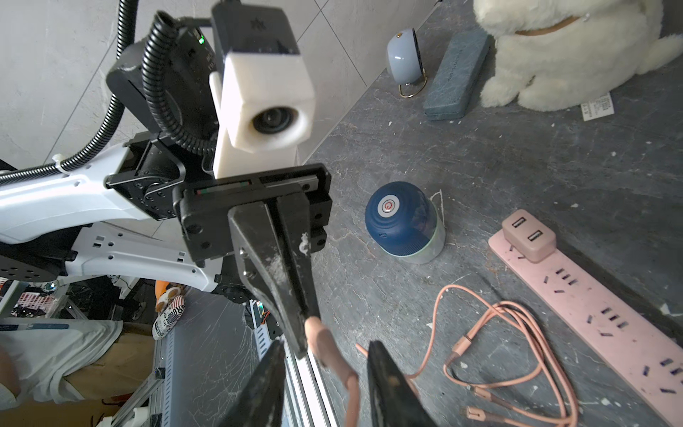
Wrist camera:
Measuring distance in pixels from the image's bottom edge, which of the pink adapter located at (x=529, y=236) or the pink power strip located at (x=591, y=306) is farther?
the pink adapter
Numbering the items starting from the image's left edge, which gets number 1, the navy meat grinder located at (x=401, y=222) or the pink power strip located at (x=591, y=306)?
the navy meat grinder
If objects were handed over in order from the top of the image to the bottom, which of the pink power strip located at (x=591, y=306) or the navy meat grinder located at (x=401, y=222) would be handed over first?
the navy meat grinder
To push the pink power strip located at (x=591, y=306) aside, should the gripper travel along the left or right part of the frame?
right
